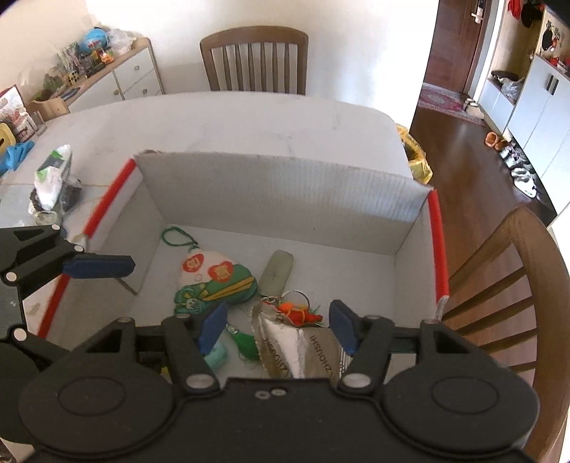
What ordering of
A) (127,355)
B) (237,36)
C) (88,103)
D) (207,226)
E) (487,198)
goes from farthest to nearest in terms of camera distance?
(487,198) > (237,36) > (88,103) > (207,226) > (127,355)

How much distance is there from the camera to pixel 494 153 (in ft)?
5.119

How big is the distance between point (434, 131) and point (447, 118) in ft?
1.260

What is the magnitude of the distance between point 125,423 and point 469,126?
2.647 metres

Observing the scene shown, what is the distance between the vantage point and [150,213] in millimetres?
266

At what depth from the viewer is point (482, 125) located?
177.4 centimetres

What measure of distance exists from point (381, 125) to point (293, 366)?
41.4 centimetres

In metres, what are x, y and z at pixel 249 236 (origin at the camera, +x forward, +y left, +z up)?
(0.293, 0.033, 0.008)

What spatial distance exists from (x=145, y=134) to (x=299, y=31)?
76.5 centimetres

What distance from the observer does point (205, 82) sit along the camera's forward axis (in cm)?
110.2

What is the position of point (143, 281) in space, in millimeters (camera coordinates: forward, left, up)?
(265, 151, -43)

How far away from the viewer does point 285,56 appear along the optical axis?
89.3 centimetres

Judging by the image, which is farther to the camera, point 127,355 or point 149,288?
point 149,288

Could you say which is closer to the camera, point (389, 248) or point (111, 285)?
point (111, 285)

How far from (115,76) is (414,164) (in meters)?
1.337

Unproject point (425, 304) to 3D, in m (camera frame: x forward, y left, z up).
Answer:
(0.160, -0.100, -0.042)

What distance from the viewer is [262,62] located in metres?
0.942

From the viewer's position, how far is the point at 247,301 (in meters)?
0.249

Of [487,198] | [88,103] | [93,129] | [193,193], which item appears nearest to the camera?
[193,193]

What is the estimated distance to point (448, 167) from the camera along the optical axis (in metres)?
1.441

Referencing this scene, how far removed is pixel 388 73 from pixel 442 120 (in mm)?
1283

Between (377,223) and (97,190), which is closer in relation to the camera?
(377,223)

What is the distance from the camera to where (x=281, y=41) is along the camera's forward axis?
2.694 ft
